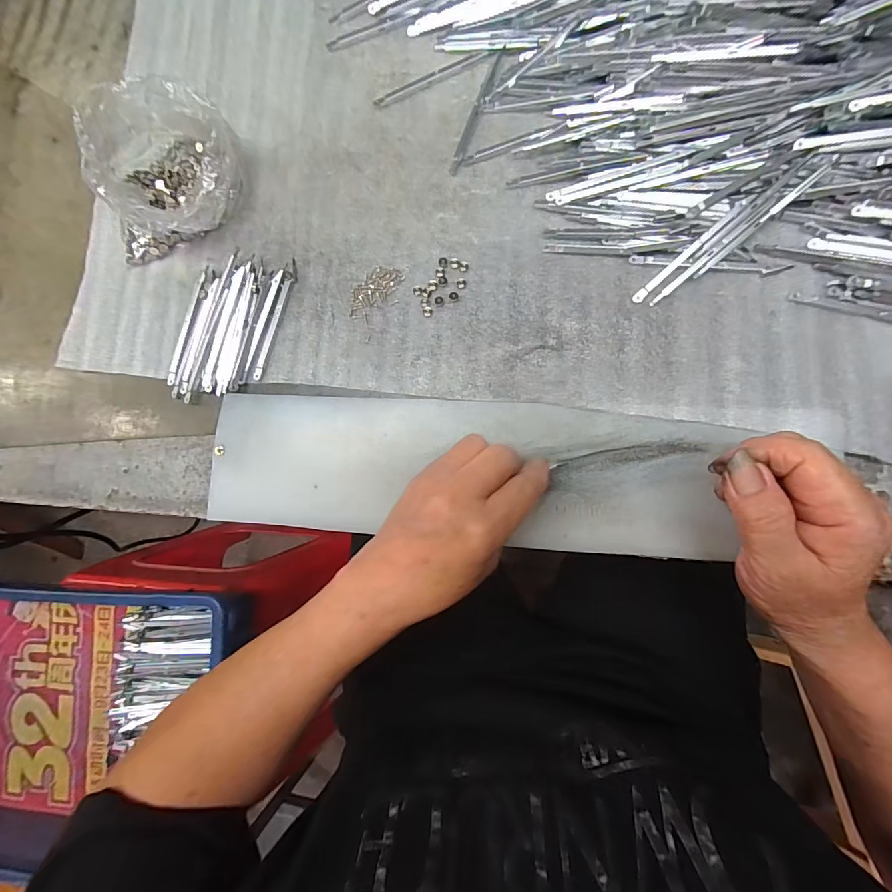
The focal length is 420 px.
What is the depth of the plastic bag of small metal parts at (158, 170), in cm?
30.3
